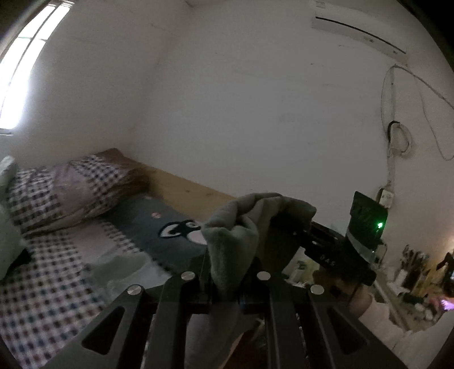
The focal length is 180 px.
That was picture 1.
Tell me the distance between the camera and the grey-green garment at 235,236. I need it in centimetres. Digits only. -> 8
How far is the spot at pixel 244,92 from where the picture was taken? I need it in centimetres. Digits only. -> 94
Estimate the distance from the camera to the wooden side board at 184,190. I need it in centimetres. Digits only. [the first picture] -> 109
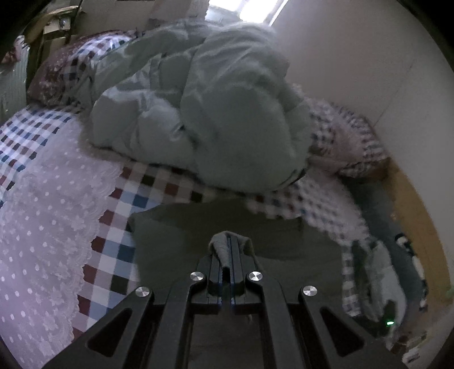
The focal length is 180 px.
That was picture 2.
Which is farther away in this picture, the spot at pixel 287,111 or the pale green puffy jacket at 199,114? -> spot at pixel 287,111
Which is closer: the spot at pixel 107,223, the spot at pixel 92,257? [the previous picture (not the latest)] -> spot at pixel 92,257
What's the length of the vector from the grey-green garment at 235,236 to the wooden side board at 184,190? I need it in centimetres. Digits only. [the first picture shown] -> 104
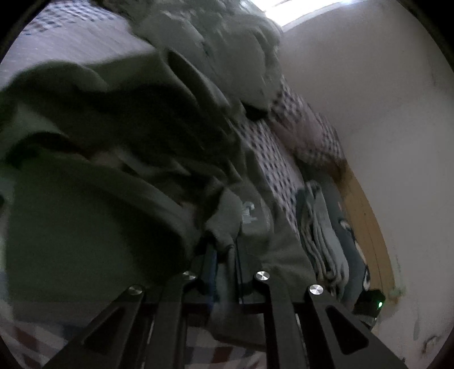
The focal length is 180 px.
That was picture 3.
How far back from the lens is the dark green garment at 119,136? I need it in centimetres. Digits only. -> 12
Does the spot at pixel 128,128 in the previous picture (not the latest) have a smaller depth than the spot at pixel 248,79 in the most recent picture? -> yes
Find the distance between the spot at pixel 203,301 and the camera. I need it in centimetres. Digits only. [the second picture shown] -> 7
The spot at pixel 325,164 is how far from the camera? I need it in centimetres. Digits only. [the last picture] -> 104
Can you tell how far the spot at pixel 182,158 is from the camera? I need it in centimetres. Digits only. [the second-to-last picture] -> 30
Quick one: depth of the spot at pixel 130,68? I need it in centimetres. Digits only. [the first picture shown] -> 103
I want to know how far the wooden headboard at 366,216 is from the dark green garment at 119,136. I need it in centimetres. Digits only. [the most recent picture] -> 135
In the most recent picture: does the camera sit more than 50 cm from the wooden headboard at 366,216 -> yes
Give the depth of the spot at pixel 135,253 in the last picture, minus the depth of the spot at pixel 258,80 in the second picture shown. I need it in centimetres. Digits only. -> -12
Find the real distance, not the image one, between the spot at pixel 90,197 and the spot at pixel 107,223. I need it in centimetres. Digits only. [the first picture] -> 23
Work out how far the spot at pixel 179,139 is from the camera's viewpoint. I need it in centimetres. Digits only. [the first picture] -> 115
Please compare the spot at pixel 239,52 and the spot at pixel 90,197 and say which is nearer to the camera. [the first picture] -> spot at pixel 90,197
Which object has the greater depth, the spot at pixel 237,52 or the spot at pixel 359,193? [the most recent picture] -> spot at pixel 359,193
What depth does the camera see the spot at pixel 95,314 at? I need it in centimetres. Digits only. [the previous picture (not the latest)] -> 14
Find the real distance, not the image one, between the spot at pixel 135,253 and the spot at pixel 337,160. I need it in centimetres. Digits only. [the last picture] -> 128
